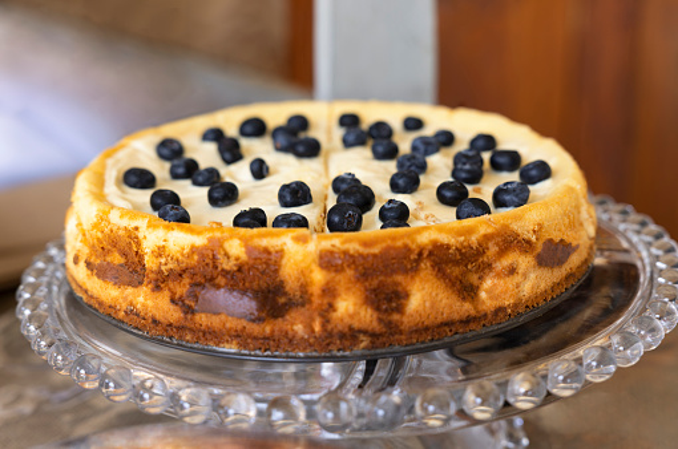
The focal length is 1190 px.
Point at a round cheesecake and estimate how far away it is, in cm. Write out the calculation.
Pixel: (329, 225)
Endpoints: (65, 233), (592, 217)
Size in pixels = √((592 - 65)² + (233 - 217)²) = 527 px
Physical size ≈ 23.3 cm
Distance from the camera = focal length × physical size / size in pixels = 1190 × 23.3 / 527 = 52.6 cm
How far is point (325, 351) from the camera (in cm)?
49.4
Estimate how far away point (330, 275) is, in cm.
48.9
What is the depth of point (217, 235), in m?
0.50
